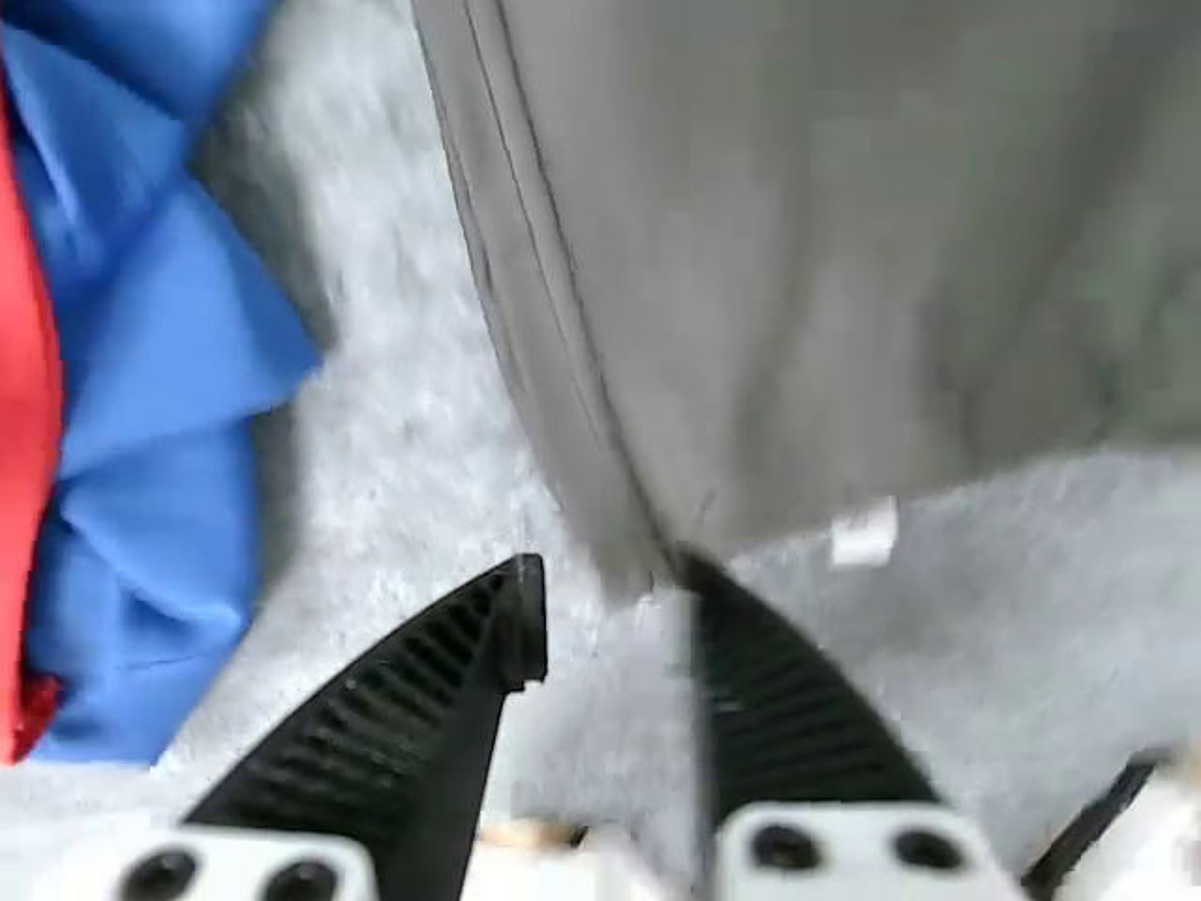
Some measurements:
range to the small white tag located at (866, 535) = 23.3 centimeters
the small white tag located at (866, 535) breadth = 1.8 centimeters
